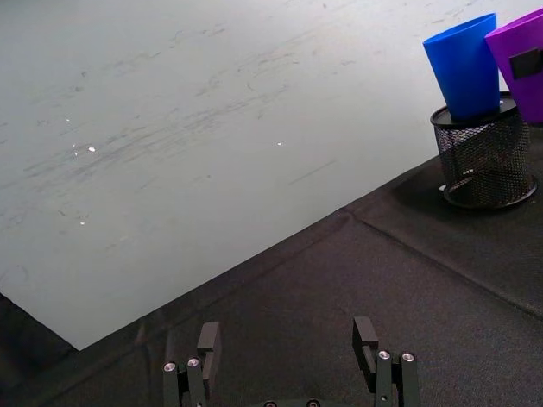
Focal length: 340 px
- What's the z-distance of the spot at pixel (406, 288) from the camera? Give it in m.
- around 0.307 meters
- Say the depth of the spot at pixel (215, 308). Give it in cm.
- around 38.8 centimeters
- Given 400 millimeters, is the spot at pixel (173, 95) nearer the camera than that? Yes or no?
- no
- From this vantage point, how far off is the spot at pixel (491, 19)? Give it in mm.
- around 295 millimeters
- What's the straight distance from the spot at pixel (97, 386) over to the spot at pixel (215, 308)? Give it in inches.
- around 5.5 inches
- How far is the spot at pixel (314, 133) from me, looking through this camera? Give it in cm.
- around 71.5 centimeters
